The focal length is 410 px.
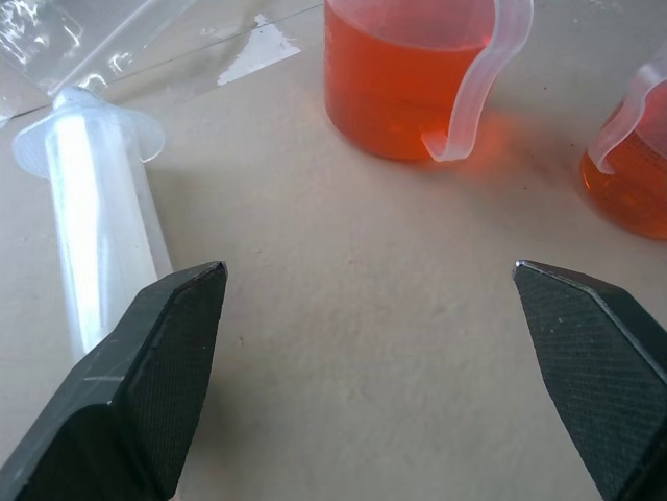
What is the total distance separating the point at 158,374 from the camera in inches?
2.49

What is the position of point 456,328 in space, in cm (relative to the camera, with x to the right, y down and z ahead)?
(4.6, 2.8, 15.0)

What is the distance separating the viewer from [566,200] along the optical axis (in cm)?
19.0

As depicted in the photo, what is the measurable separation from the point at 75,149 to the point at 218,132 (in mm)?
68

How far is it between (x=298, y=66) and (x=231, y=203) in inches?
4.24

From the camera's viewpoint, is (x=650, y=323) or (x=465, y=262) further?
(x=465, y=262)

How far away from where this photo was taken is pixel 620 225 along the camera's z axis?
185 mm

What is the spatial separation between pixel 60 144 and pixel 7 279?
52mm

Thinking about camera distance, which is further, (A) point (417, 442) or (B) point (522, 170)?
(B) point (522, 170)

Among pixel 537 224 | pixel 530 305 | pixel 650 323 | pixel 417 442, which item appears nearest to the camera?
pixel 650 323

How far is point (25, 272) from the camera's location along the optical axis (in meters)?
0.147

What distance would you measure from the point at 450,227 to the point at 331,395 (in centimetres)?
8.8

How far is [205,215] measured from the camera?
0.170 m

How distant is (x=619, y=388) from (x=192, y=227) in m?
0.148

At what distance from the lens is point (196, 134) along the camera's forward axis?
7.74 inches

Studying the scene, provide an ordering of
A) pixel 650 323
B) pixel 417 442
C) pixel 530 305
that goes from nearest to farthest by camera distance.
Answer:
1. pixel 650 323
2. pixel 530 305
3. pixel 417 442

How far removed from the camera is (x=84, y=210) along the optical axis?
0.136 metres

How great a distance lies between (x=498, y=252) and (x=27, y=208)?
192 millimetres

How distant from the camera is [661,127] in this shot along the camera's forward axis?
0.157 meters

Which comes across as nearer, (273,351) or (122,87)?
(273,351)

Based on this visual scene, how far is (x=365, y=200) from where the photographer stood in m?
0.182

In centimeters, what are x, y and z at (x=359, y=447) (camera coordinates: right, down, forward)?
(0.8, 6.1, 12.6)

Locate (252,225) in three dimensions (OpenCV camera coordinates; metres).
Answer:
(-0.033, -0.011, 0.170)
